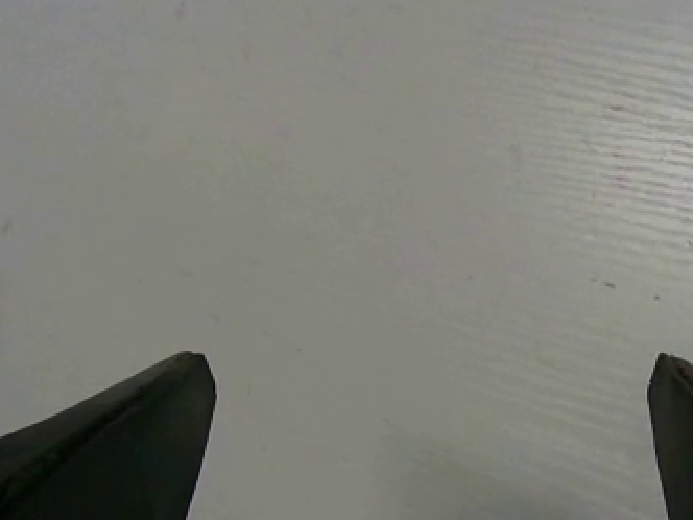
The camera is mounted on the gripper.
**Need depth of point (180, 437) from the camera. In cm, please.**
The camera is separated from point (180, 437) by 13.9 cm.

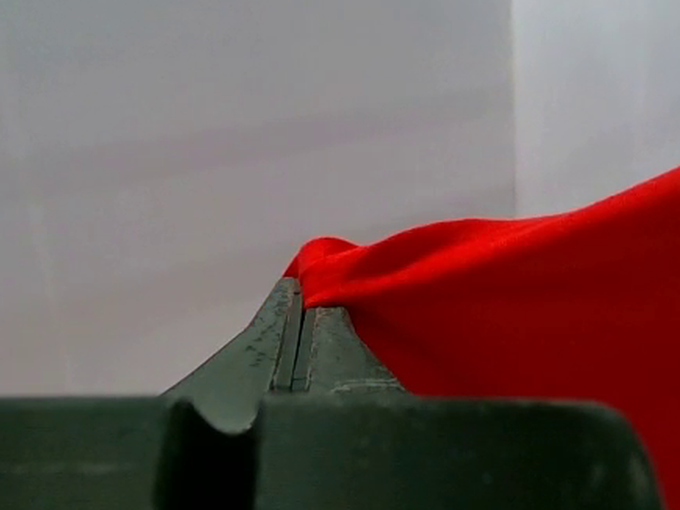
**Need depth of point (150, 46) from the camera. In cm, please.**
The camera is separated from point (150, 46) by 76.6 cm.

